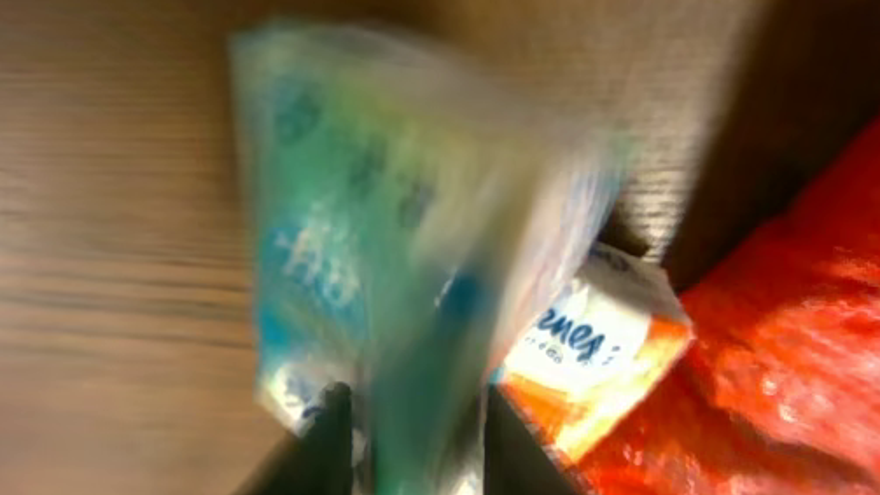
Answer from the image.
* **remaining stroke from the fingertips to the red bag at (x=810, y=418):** 13 mm.
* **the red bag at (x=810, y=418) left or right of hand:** Right.
